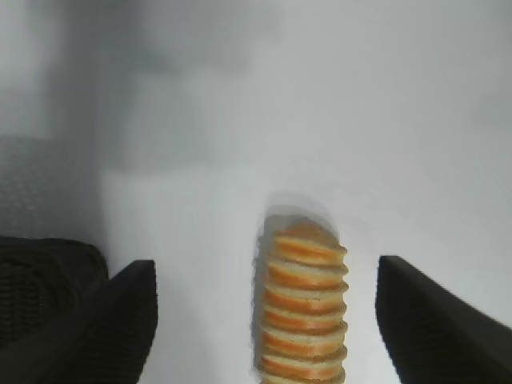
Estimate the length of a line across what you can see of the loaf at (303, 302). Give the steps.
True size ≈ 5.5 cm
Edge pixels: (263, 301), (345, 305)
Apparent size = √((345 - 263)² + (305 - 301)²) = 82 px
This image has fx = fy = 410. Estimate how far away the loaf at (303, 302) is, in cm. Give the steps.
Depth = focal length · true size / apparent size = 410 · 5.5 / 82 = 27.5 cm
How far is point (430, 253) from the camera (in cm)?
29.3
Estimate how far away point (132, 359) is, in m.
0.102
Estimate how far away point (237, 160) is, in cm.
29.1
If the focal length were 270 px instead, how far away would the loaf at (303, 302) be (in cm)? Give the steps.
Depth = focal length · true size / apparent size = 270 · 5.5 / 82 = 18.1 cm
